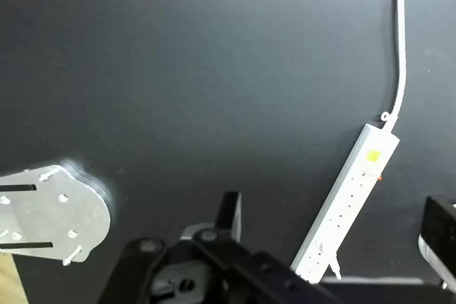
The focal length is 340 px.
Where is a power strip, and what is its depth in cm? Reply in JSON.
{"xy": [375, 145], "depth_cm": 54.9}
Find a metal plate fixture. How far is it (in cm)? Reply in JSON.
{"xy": [40, 212], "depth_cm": 60.0}
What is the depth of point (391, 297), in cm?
9.1
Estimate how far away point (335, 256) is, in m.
0.630
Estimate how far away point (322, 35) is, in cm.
51.7
